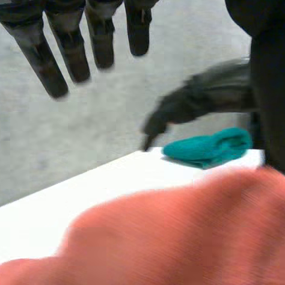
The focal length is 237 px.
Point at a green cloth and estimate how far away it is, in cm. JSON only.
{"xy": [207, 147], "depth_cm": 60.0}
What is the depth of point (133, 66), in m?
0.945
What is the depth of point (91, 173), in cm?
77.3
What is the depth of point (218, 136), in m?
0.614
